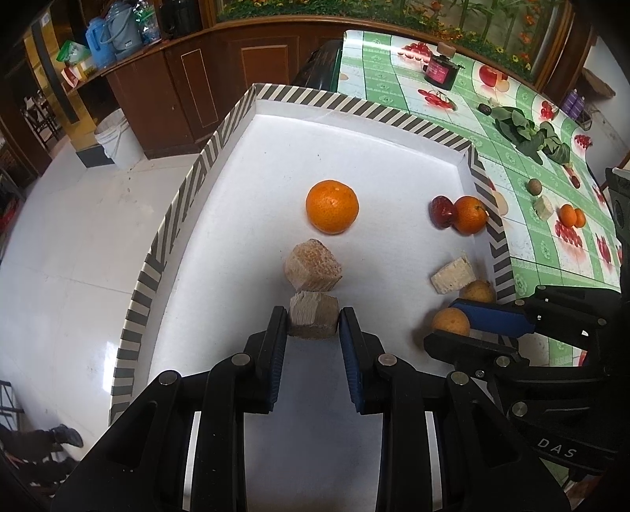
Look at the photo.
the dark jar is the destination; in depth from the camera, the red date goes farther
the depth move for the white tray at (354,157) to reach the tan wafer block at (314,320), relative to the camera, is closer
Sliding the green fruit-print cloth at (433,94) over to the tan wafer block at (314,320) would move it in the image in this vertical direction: down.
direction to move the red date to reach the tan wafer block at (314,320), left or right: left
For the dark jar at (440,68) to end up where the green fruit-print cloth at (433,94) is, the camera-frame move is 2 cm to the left, 6 cm down and 2 cm forward.
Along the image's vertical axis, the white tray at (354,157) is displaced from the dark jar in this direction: down.
